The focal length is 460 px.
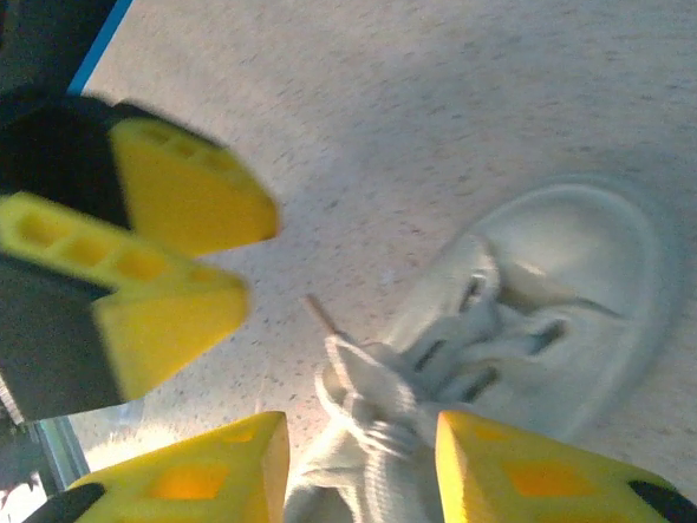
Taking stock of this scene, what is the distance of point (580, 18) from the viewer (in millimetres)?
241

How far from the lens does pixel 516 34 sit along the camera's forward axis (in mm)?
258

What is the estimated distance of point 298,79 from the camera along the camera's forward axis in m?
0.344

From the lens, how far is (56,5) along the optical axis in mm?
532

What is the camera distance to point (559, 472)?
0.225 ft

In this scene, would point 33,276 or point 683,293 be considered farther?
point 683,293

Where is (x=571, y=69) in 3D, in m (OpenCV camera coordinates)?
(0.116, -0.100, 0.238)

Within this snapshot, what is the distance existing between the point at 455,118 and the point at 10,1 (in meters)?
0.209

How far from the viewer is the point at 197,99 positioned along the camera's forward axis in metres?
0.406

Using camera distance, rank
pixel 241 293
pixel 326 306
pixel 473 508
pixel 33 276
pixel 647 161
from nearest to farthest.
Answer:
pixel 473 508, pixel 33 276, pixel 241 293, pixel 647 161, pixel 326 306

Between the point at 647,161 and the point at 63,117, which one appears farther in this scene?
the point at 647,161

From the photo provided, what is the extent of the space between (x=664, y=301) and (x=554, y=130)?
11.1 cm

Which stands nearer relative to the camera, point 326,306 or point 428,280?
point 428,280

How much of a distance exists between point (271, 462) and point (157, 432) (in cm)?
31.2

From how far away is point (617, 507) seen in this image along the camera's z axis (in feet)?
0.186

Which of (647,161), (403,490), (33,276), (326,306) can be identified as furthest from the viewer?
(326,306)

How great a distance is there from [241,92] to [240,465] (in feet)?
1.171

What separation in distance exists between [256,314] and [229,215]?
6.28 inches

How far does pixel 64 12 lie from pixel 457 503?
670 millimetres

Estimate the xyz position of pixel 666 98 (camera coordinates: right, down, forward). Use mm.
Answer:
(148, -76, 211)

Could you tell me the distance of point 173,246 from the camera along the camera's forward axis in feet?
0.583

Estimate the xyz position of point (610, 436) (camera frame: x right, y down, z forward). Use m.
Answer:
(0.113, 0.076, 0.196)

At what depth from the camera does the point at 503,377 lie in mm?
172
